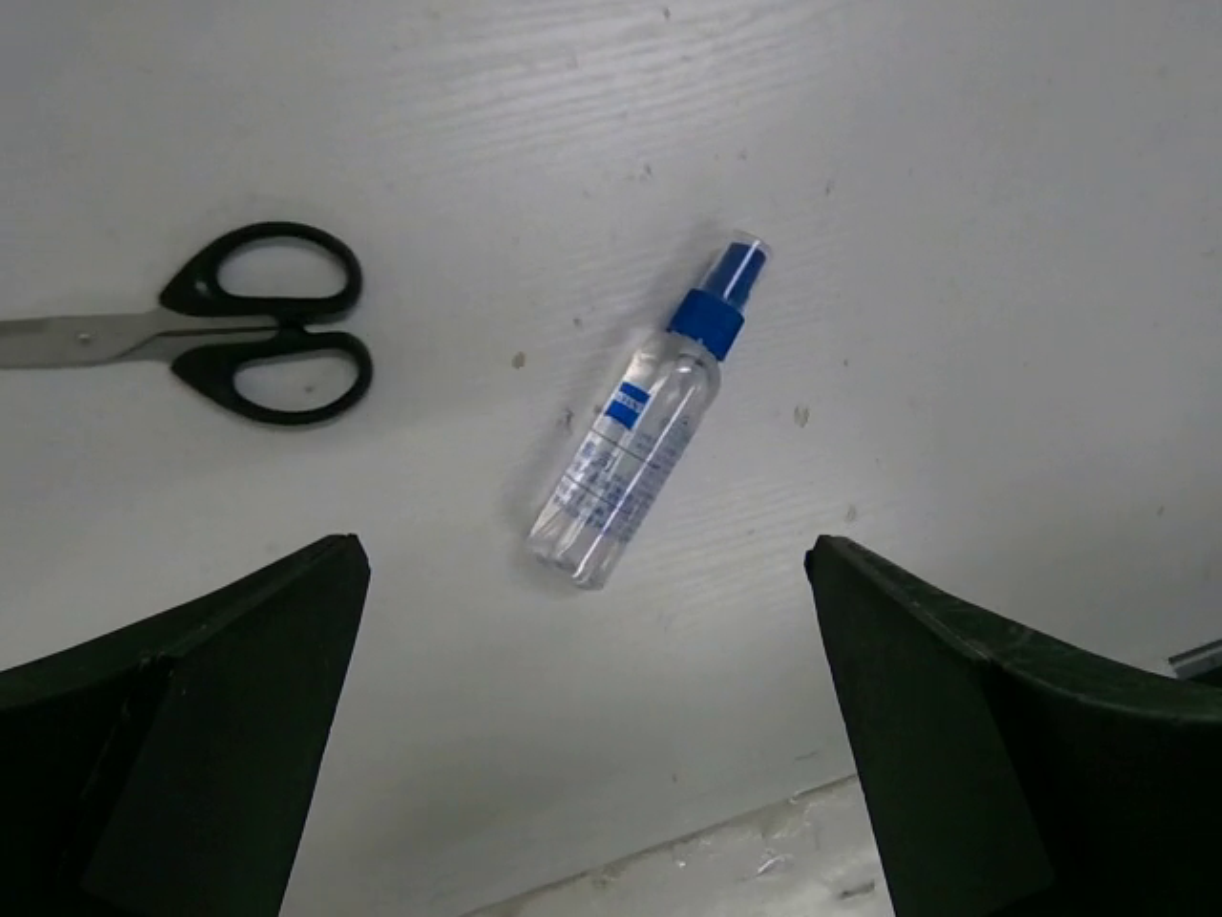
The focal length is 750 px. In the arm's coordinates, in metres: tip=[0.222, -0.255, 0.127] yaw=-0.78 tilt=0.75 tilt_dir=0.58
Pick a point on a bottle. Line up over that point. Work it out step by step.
Bottle: at (617, 472)
Where the gripper would land: (535, 460)
Offset right in the picture ≈ 0.025 m
Offset up in the picture ≈ -0.001 m
Picture right, in the arm's axes = (cos(yaw), sin(yaw)) = (cos(-0.78), sin(-0.78)) = (0.711, -0.703)
Picture up, in the arm's axes = (-sin(yaw), cos(yaw)) = (0.703, 0.711)
Move = offset right × picture right + offset up × picture up = 0.025 × (0.711, -0.703) + (-0.001) × (0.703, 0.711) = (0.017, -0.018) m
New position = tip + move = (0.222, -0.255) + (0.017, -0.018) = (0.239, -0.273) m
Length of the move = √(0.017² + (-0.018)²) = 0.025 m
Lined up already (within 0.02 m)? 0.025 ≥ 0.02, so no
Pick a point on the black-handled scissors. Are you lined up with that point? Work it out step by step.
Black-handled scissors: at (205, 329)
Where the gripper would land: (535, 460)
Offset right in the picture ≈ -0.104 m
Offset up in the picture ≈ 0.047 m
Picture right, in the arm's axes = (cos(yaw), sin(yaw)) = (cos(-0.78), sin(-0.78)) = (0.711, -0.703)
Picture up, in the arm's axes = (-sin(yaw), cos(yaw)) = (0.703, 0.711)
Move = offset right × picture right + offset up × picture up = -0.104 × (0.711, -0.703) + 0.047 × (0.703, 0.711) = (-0.041, 0.107) m
New position = tip + move = (0.222, -0.255) + (-0.041, 0.107) = (0.181, -0.148) m
Length of the move = √((-0.041)² + 0.107²) = 0.115 m
Lined up (within 0.02 m)? 0.115 ≥ 0.02, so no
